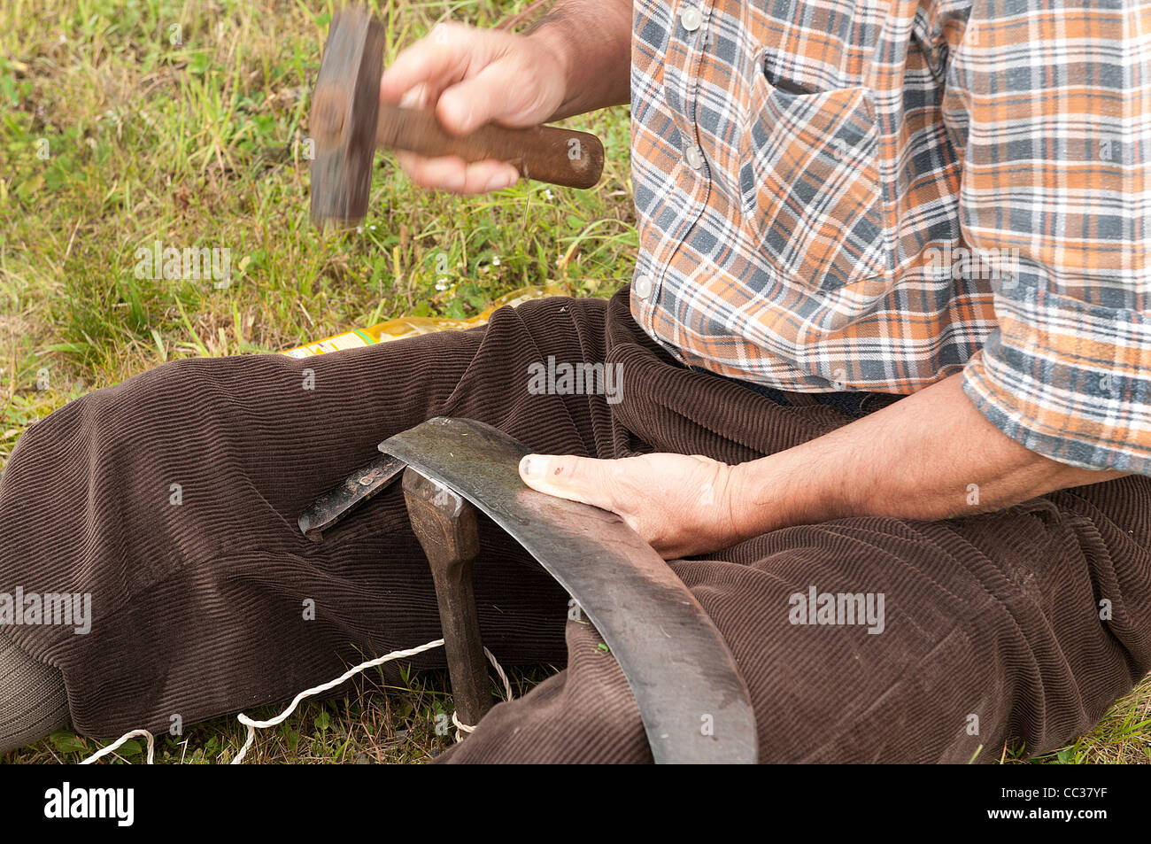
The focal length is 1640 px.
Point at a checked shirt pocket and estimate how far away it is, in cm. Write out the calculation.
Location: (813, 183)
Edges: (760, 58), (838, 287)
Apparent span = √((838 - 760)² + (287 - 58)²) = 242 px
True span ≈ 14.1 cm
Depth = focal length × true span / apparent span = 1640 × 14.1 / 242 = 95.6 cm
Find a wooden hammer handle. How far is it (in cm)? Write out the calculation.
Location: (498, 144)
Edges: (378, 126), (601, 165)
Apparent span = √((601 - 378)² + (165 - 126)²) = 226 px
True span ≈ 15.3 cm
Depth = focal length × true span / apparent span = 1640 × 15.3 / 226 = 111.0 cm
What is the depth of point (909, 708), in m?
0.908
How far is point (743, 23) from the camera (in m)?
0.984
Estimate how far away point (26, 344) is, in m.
1.626
